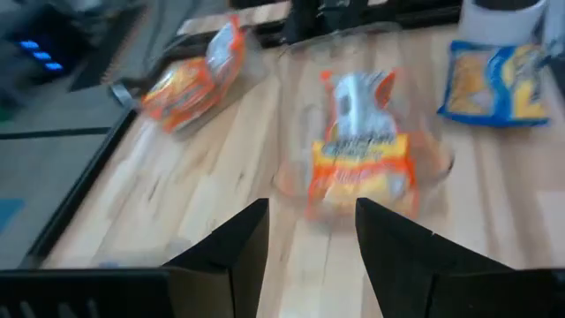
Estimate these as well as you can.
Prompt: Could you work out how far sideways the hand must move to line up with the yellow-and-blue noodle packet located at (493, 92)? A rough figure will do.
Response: 10 in right.

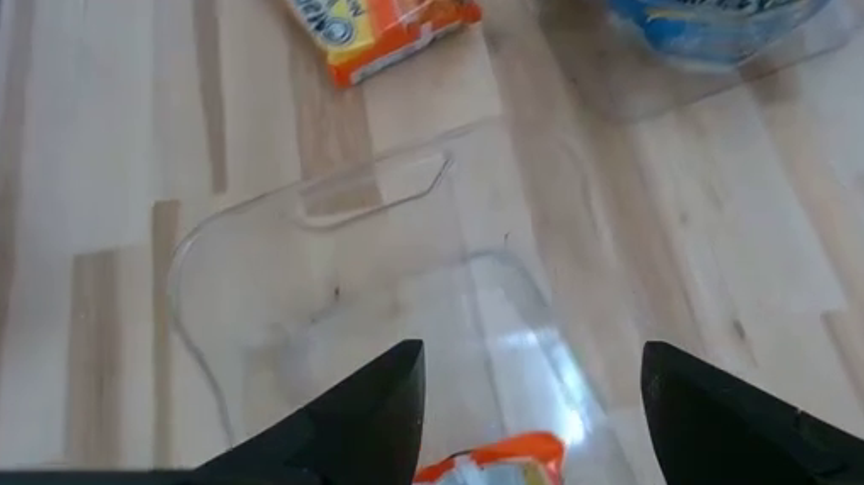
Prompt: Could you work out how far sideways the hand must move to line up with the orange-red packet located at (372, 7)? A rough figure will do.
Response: 3 in left.

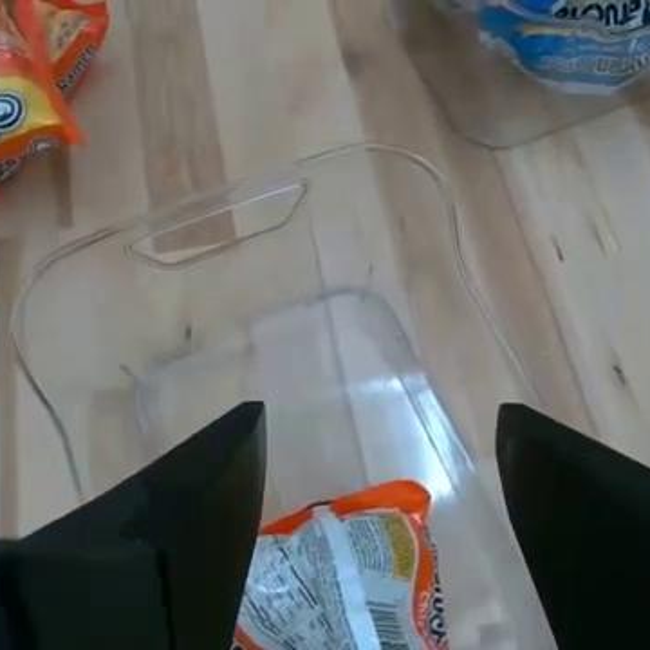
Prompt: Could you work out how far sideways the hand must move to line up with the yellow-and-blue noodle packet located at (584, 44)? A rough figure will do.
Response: 5 in right.

